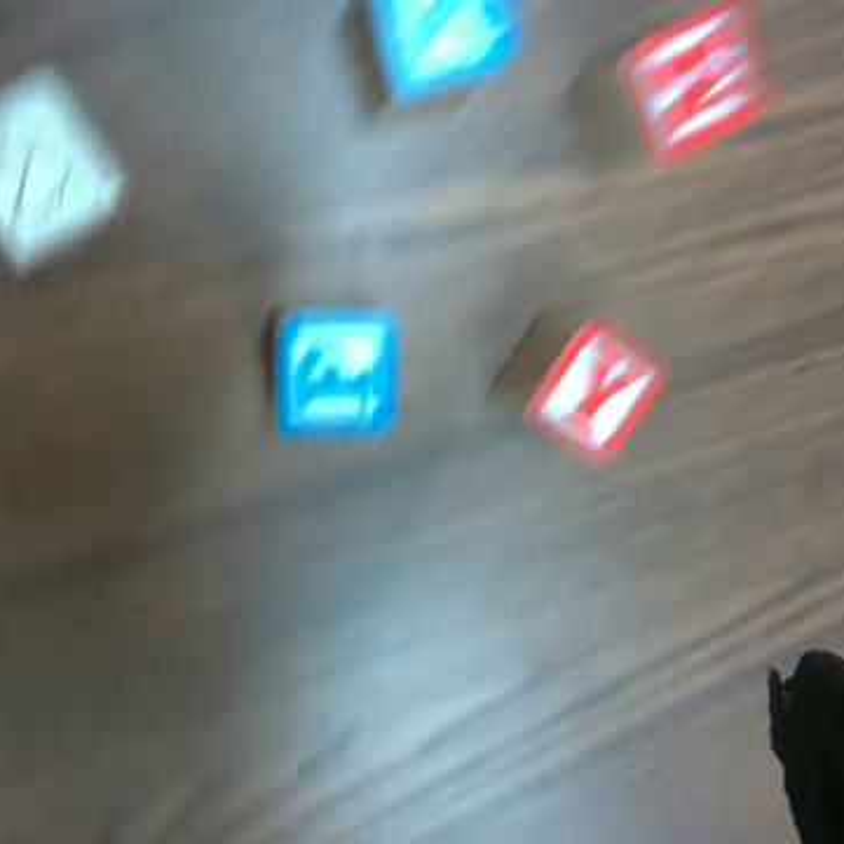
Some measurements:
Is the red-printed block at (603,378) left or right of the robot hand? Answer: Right!
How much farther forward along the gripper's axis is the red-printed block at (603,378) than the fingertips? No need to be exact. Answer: Around 12 centimeters forward.
